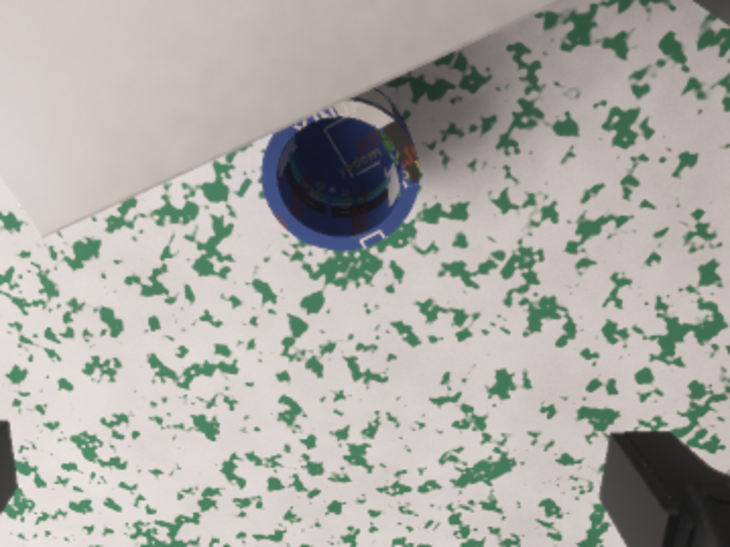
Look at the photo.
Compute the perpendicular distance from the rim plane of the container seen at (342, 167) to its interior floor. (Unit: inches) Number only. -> 1.4
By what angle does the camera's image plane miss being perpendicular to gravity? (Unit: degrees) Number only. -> 27
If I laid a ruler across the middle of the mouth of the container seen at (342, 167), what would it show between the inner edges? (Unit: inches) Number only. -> 1.4
